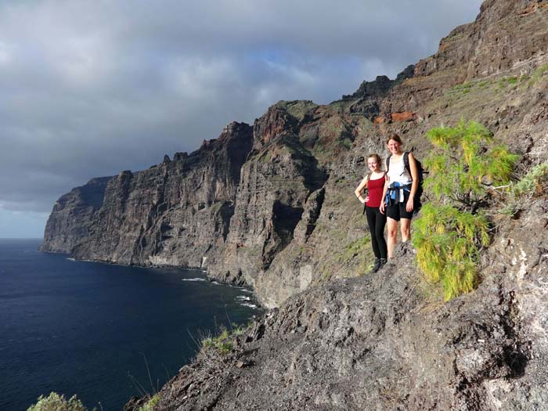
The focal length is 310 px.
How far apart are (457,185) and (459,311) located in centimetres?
234

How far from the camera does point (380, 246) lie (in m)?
8.69

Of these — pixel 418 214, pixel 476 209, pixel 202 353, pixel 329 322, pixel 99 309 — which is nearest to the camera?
pixel 476 209

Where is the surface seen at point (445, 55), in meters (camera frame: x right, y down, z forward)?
(36.55, -31.95, 65.25)

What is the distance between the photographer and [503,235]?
5156 mm

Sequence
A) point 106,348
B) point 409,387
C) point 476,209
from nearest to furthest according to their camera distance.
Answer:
point 409,387, point 476,209, point 106,348

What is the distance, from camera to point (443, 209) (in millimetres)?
5512

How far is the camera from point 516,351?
13.6 ft

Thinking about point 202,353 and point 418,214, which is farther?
point 418,214

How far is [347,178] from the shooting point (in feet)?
228

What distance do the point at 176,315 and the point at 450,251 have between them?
76321mm

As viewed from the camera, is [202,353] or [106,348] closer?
[202,353]

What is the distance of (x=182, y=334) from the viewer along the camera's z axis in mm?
58562

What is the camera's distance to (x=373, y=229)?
8.71m

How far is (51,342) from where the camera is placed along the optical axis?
56031 mm

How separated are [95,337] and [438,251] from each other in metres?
69.7

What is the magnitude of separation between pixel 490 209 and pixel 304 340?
5.20 m

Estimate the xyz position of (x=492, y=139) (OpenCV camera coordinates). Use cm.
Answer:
(427, -129, 598)

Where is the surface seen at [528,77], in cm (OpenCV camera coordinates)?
(2758, -1386, 3316)

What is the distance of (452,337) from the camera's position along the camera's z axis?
15.1 ft

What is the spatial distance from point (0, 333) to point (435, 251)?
8342 centimetres

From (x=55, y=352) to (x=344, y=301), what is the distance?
62.5 m
